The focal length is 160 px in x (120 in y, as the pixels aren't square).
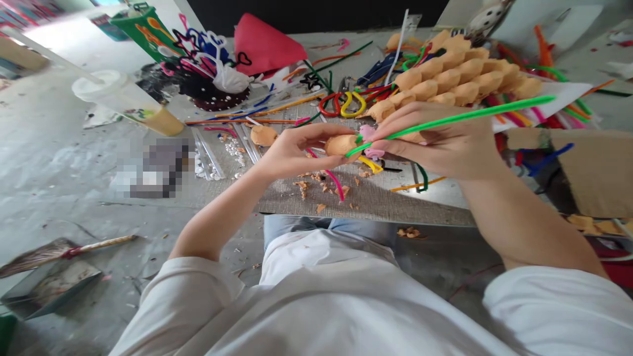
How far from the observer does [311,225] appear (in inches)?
22.25

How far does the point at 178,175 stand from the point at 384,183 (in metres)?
0.441

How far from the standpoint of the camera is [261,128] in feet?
0.951

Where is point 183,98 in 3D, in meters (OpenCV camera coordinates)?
(-0.361, -0.307, 0.448)

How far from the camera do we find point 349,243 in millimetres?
416

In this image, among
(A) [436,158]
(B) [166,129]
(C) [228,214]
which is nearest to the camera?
(A) [436,158]

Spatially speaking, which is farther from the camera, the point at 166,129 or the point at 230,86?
the point at 230,86

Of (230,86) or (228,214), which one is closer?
(228,214)

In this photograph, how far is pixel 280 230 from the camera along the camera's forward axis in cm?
52.6

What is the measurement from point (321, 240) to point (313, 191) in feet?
0.736

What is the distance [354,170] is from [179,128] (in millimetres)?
433

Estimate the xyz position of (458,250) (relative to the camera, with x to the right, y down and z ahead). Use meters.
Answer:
(0.997, 0.627, 1.040)

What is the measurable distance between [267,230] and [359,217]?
0.421 meters

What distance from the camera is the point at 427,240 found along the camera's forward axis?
40.98 inches

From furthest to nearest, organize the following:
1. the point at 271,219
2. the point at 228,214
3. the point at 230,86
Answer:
the point at 271,219 → the point at 230,86 → the point at 228,214

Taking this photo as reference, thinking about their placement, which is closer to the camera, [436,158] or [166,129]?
[436,158]

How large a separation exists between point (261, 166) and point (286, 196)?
0.111m

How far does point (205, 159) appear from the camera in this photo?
1.137 ft

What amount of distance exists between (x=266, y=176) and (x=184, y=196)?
0.276 metres

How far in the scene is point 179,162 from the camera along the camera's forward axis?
355 mm

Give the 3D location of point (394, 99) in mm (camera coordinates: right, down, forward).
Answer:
(176, -220, 322)

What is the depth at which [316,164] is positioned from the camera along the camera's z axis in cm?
18.5

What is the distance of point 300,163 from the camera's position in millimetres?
190
